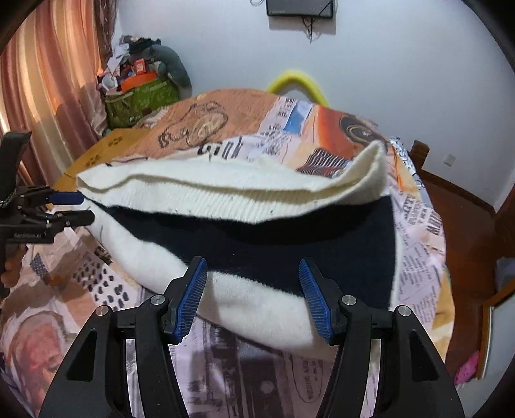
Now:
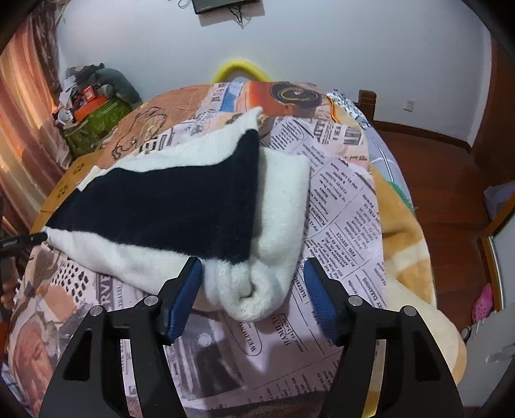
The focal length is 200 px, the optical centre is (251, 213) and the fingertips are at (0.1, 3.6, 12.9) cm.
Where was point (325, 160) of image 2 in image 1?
[410, 242]
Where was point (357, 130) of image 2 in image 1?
[439, 218]
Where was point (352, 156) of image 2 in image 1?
[433, 247]
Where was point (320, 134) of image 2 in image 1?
[408, 211]
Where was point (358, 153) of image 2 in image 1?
[438, 245]
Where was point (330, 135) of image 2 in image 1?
[417, 216]
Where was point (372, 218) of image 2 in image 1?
[431, 306]
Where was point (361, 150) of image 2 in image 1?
[440, 243]
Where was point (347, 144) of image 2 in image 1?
[429, 231]
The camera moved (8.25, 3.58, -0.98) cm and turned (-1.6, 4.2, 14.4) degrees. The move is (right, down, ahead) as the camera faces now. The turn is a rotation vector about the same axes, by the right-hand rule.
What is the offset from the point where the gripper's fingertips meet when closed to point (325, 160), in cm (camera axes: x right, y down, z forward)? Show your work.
Same point in image 1: (410, 242)
Lens distortion: too large to triangulate
Depth ≈ 17.7 cm
Right of the camera ≈ 7.2 cm
Down from the camera ≈ -5.1 cm
Offset = (right, down, depth) − fingertips = (7.2, -5.1, 17.7) − (0.1, 3.6, 12.9) = (7.1, -8.7, 4.8) cm
Between the fingers? no
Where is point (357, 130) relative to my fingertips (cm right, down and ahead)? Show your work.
Same point in image 1: (439, 218)
Lens distortion: too large to triangulate
Depth ≈ 17.1 cm
Right of the camera ≈ 11.0 cm
Down from the camera ≈ -8.6 cm
Offset = (right, down, depth) − fingertips = (11.0, -8.6, 17.1) − (0.1, 3.6, 12.9) = (10.9, -12.2, 4.2) cm
Between the fingers? no
